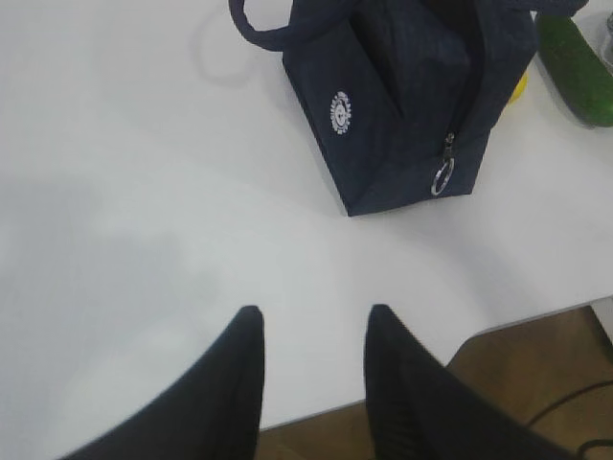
In tool coordinates, the vertical delta from the gripper's pointing axis to the small white logo is 0.7 inches up.
The distance from the fingertips to the bag at <403, 83> is 9.0 inches.
Counting only the direction the gripper points, the small white logo is ahead of the jaw tips by 11.4 inches.
The small white logo lies to the gripper's right.
